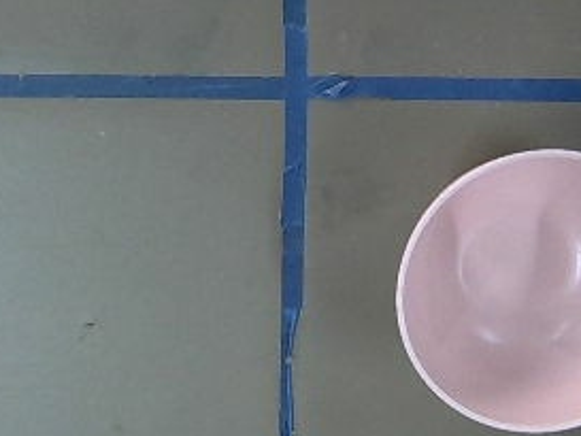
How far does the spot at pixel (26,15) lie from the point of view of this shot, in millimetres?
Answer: 432 mm.
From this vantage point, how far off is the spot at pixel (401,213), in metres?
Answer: 0.450 m.
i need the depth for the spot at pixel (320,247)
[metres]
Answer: 0.454 m.
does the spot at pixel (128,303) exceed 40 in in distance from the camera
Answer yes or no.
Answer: No.
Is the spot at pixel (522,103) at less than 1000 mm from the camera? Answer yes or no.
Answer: Yes.
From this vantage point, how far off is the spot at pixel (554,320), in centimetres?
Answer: 45.2 cm.
